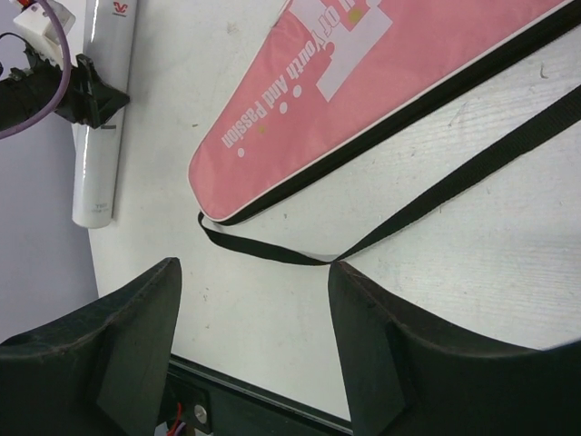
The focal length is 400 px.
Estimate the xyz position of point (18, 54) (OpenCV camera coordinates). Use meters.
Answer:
(-0.513, -0.308, 0.698)

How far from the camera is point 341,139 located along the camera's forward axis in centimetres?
35.9

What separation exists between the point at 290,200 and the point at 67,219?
0.580 m

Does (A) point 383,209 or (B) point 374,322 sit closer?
(B) point 374,322

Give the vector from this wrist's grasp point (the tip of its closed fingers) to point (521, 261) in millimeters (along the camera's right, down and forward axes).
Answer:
(182, 13, 149)

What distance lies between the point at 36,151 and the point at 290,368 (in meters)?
0.644

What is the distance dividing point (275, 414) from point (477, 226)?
340mm

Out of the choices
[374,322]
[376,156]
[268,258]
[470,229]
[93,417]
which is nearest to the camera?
[93,417]

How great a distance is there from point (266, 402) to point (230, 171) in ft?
0.975

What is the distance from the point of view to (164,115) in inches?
21.61

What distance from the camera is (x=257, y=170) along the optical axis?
0.433 meters

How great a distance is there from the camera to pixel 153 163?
58.4 centimetres

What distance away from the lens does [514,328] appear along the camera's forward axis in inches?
12.08

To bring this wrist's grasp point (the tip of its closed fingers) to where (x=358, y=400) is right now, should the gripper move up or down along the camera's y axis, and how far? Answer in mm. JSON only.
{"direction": "down", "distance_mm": 31}

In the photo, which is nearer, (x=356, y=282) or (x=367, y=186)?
(x=356, y=282)

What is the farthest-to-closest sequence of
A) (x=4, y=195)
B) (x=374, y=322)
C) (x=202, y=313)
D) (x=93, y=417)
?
(x=4, y=195)
(x=202, y=313)
(x=374, y=322)
(x=93, y=417)

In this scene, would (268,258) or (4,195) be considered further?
(4,195)

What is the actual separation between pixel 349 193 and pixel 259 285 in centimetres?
17.1

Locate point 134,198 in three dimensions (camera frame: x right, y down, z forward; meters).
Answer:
(-0.259, -0.032, 0.636)

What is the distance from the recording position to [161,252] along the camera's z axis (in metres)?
0.608

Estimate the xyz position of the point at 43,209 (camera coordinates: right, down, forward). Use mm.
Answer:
(-492, -17, 745)

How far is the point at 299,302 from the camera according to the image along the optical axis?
0.439 metres

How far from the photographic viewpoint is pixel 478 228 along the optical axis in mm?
313

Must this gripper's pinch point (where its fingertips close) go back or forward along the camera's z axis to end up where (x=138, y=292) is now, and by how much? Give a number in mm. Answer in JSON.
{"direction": "back", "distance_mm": 48}

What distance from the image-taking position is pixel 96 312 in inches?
3.43

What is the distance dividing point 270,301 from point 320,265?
9.3 centimetres

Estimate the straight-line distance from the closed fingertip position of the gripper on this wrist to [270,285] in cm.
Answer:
32.2
